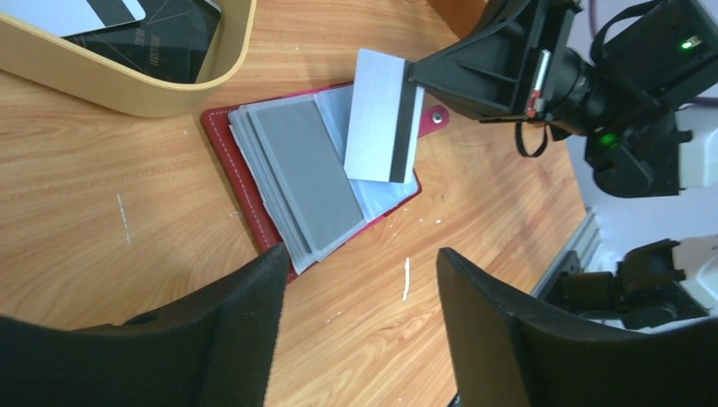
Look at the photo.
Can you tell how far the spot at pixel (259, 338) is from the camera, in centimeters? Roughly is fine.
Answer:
10 centimeters, roughly.
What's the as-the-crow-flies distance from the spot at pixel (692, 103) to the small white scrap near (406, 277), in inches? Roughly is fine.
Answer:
Estimated: 12 inches.
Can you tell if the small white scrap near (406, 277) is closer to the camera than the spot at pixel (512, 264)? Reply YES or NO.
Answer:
YES
